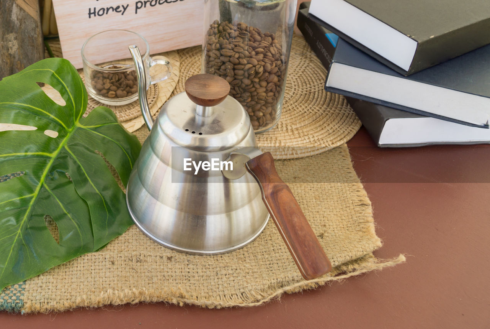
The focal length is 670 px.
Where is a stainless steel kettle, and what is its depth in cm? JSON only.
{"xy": [206, 189], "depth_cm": 67.5}
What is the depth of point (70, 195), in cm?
71.1
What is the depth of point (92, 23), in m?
0.85
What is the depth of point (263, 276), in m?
0.70
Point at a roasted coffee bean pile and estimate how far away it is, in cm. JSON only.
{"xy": [247, 66], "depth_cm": 76.6}
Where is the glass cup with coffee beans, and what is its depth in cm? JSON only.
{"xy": [118, 66], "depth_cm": 88.7}
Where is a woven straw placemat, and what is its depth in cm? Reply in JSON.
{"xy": [300, 107], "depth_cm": 88.0}
